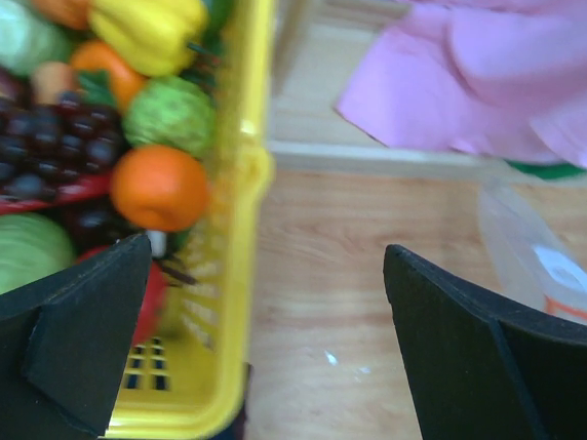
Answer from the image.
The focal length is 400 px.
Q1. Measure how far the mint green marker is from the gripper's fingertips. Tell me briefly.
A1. I don't see any mint green marker in this image.

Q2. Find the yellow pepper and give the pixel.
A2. (146, 20)

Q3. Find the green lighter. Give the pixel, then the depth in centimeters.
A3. There isn't a green lighter in this view.

